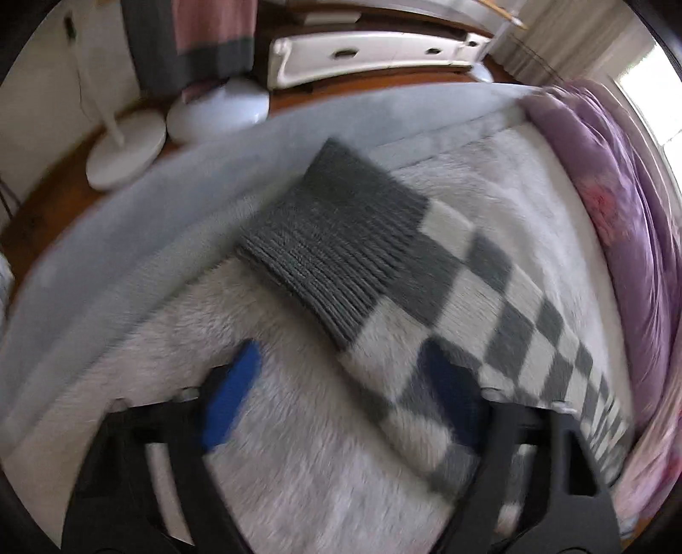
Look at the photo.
Q1. Please tell me the depth of the ribbed grey cuff @ column 333, row 238 as seen from the camera. Give it in m. Tell me briefly.
A1. Depth: 0.140 m.

Q2. Tell me the distance from the viewpoint to the point at column 332, row 324. Give it in m. Answer in a sentence.
A2. It's about 0.124 m away.

Q3. What distance is the point at column 326, row 400 from the camera at? Give it in m. Answer in a sentence.
A3. The depth is 0.128 m.

Q4. Give me the direct distance from the point at column 381, row 243 to the ribbed grey cuff @ column 333, row 238. Give it in m. Tell me briefly.
A4. Roughly 0.027 m.

